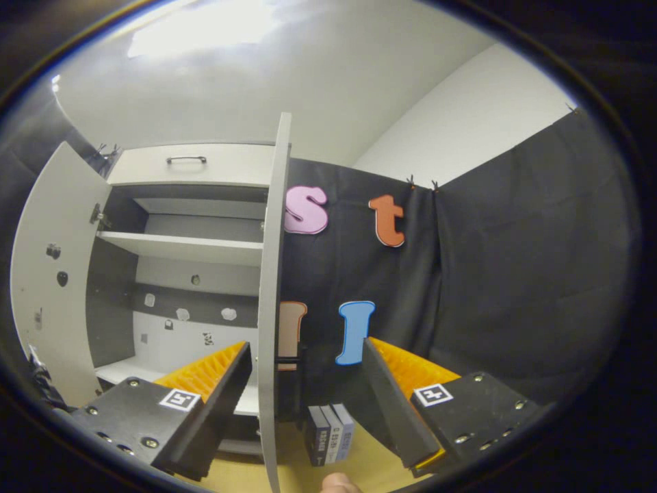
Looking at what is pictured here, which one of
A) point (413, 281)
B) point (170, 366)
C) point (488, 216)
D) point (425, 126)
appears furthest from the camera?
point (425, 126)

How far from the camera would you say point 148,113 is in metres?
0.923

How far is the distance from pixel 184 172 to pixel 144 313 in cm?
54.0

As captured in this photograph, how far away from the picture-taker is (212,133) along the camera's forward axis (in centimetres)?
137.8

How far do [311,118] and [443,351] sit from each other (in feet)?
5.925

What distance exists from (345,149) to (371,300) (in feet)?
5.172

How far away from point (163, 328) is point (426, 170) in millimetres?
1472

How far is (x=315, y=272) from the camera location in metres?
0.783

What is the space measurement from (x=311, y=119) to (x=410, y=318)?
1607 mm

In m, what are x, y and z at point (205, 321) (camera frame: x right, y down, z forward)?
(-0.394, 0.279, 0.596)

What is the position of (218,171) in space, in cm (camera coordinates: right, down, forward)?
(-24.8, -20.0, 43.5)

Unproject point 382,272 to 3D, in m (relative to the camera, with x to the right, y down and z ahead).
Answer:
(0.216, 0.113, 0.843)

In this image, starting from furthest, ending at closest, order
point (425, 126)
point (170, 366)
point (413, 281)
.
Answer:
point (425, 126)
point (413, 281)
point (170, 366)

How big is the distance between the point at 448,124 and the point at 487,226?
29.09 inches

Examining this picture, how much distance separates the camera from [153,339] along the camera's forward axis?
501 millimetres

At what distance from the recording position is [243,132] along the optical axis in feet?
4.776

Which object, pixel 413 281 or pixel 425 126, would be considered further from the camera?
pixel 425 126

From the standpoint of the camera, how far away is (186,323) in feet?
1.872

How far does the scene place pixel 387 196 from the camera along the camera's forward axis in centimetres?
93.0

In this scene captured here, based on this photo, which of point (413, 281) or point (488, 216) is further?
point (413, 281)

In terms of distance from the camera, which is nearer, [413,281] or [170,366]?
[170,366]

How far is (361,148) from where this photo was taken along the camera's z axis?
1786mm

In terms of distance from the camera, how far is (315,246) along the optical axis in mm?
804
